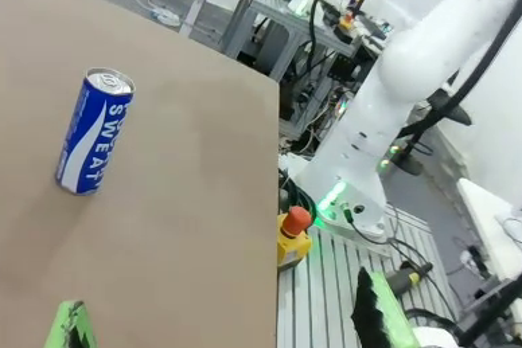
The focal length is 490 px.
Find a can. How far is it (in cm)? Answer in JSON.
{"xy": [93, 132], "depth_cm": 48.3}
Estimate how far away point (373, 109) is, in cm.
85.3
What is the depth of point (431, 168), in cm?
348.5
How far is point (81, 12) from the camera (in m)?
0.919
